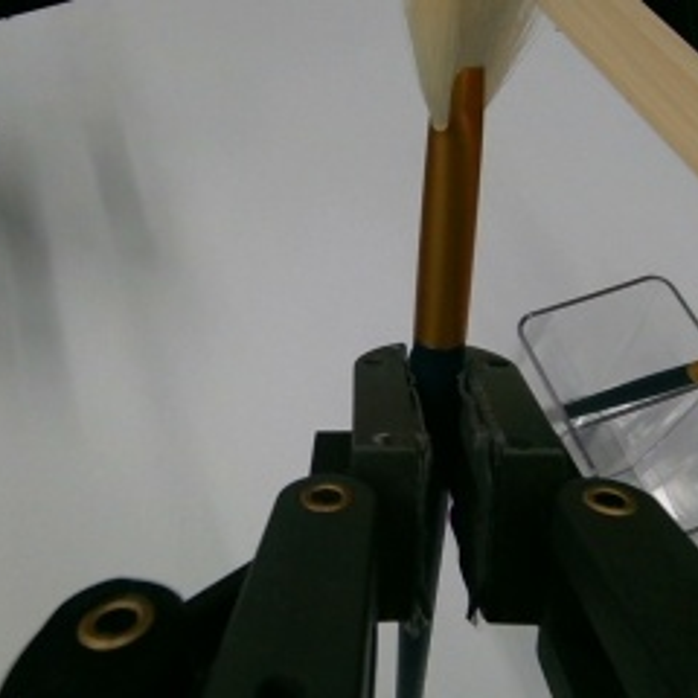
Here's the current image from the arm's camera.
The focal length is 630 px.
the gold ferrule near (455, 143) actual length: 4 cm
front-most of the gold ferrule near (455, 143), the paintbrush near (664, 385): the gold ferrule
